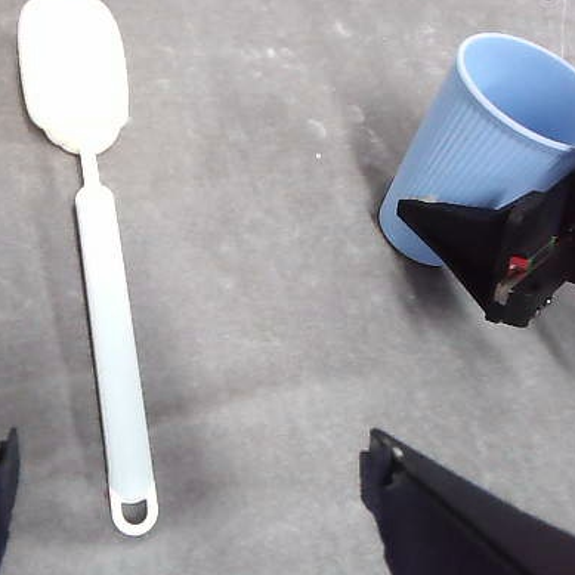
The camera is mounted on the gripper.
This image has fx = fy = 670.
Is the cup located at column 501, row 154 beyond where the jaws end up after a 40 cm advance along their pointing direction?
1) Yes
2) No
2) No
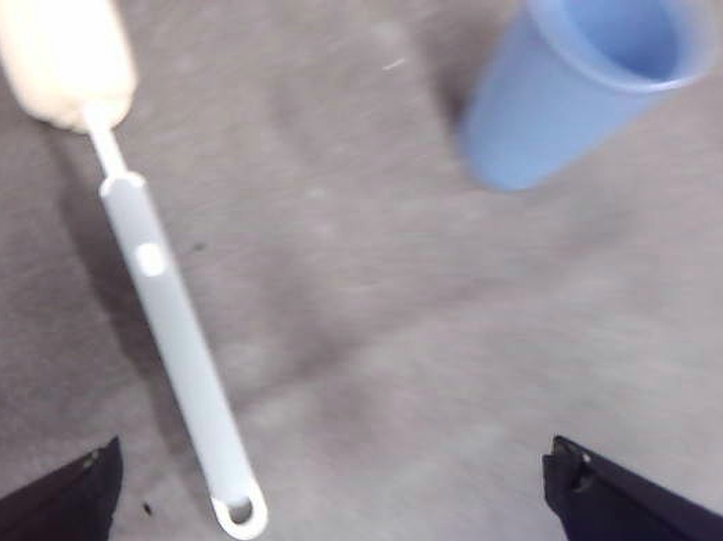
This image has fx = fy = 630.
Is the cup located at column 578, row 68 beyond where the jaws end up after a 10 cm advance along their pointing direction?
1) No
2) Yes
2) Yes
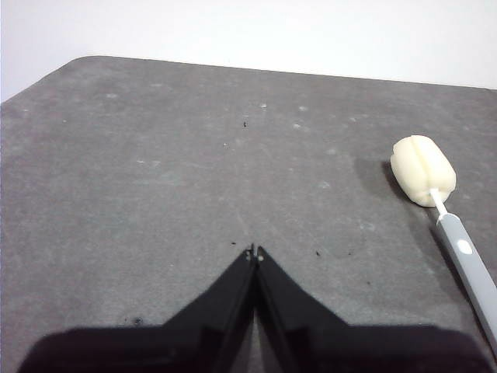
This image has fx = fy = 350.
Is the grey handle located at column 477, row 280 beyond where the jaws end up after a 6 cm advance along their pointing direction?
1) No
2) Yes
2) Yes
